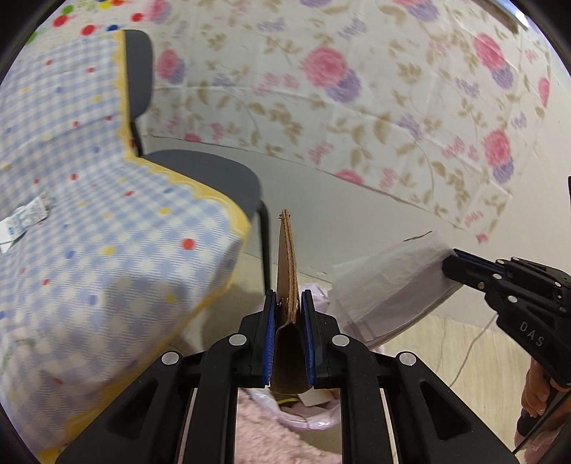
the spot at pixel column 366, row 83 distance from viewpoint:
38.2 cm
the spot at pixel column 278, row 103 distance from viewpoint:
47.5 cm
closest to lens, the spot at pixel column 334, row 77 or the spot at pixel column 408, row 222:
the spot at pixel column 334, row 77
